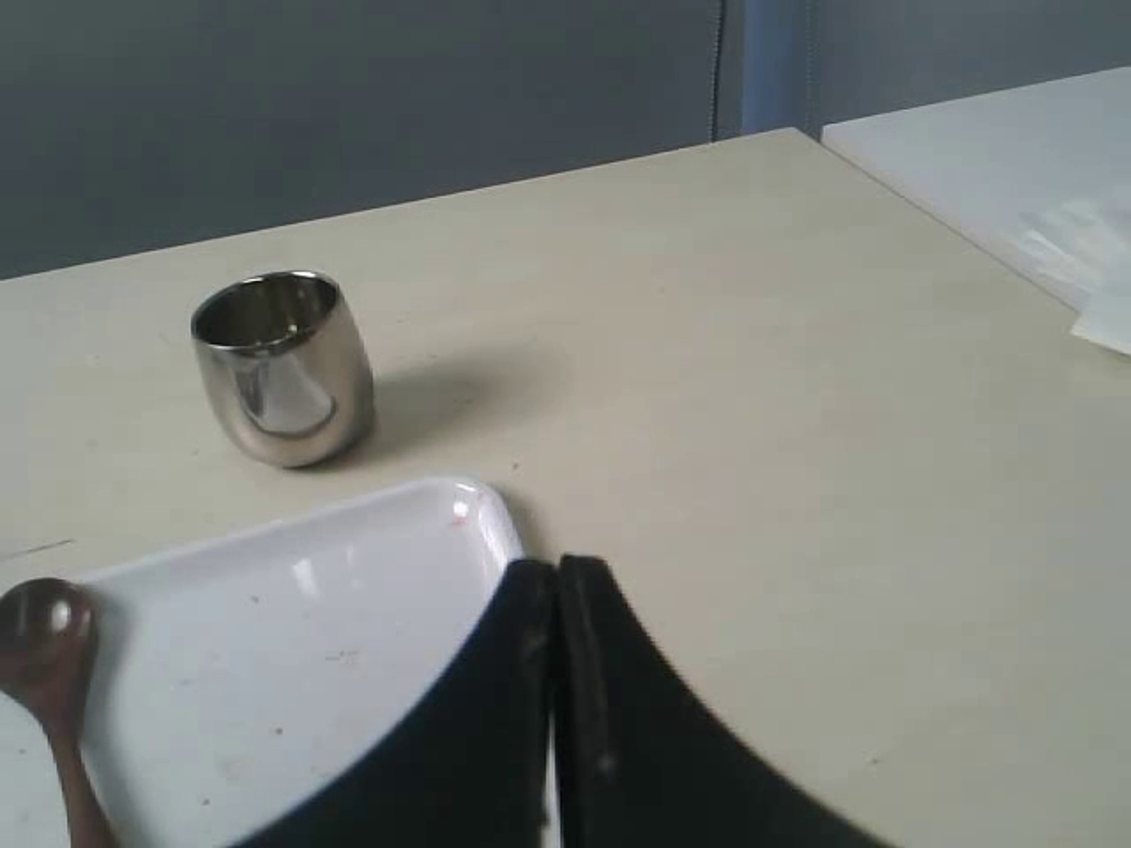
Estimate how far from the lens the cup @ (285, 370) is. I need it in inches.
roughly 15in
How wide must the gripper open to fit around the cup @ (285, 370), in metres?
roughly 0.07m
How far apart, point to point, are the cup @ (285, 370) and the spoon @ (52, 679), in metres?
roughly 0.14m
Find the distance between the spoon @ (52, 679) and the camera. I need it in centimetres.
roughly 32cm
